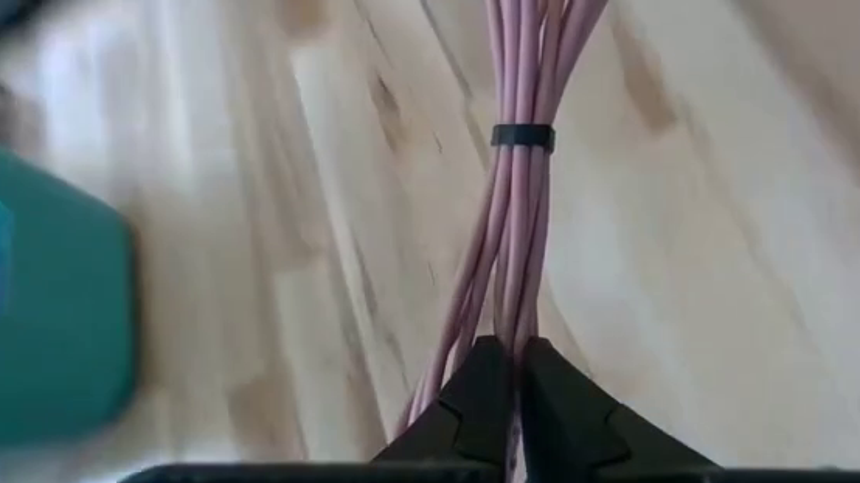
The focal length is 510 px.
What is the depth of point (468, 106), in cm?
25.9
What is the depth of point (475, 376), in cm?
8.5
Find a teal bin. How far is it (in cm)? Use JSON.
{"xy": [52, 320], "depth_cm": 25.3}
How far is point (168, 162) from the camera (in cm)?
33.4
